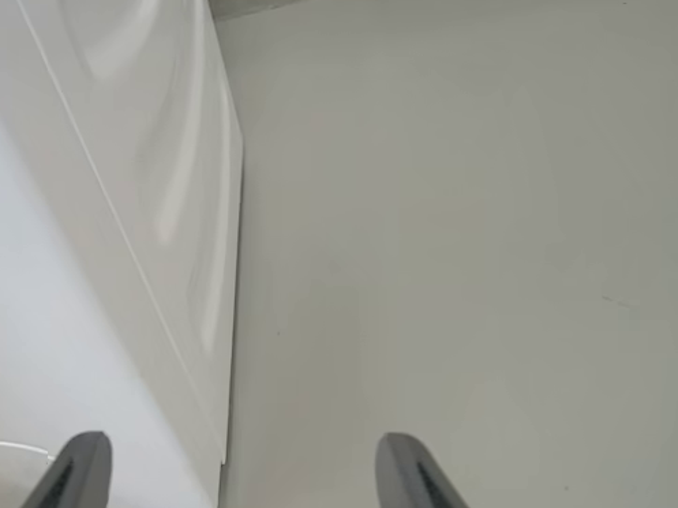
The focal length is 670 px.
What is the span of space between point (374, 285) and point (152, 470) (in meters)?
0.276

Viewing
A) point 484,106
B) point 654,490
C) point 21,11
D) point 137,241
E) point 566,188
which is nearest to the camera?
point 21,11

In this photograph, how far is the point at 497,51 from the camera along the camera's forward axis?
0.853 metres

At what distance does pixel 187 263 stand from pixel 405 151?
1.159 ft

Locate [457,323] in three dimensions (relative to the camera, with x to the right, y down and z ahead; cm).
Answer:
(9.1, 5.5, 54.5)

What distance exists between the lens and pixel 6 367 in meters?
0.295

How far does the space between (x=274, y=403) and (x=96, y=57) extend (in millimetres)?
280

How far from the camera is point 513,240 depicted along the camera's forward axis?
609mm

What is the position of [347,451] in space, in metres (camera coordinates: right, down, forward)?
(0.007, 0.137, 0.462)

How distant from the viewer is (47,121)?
0.257 m

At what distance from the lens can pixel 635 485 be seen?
425 mm

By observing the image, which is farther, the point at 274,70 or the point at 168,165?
the point at 274,70

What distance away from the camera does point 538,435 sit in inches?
18.07

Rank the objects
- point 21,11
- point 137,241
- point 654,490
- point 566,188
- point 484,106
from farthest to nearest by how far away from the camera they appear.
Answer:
point 484,106 > point 566,188 > point 654,490 > point 137,241 > point 21,11

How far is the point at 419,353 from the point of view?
0.524 m

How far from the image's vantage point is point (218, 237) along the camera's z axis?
552mm

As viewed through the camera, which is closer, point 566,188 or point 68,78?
point 68,78

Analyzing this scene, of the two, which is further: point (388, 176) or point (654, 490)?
point (388, 176)

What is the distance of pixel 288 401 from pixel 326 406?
0.030m

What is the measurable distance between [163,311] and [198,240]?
114mm

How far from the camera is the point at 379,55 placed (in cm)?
88.8

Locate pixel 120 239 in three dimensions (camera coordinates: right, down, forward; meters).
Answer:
(-0.104, -0.008, 0.316)

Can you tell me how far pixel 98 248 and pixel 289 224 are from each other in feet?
1.255
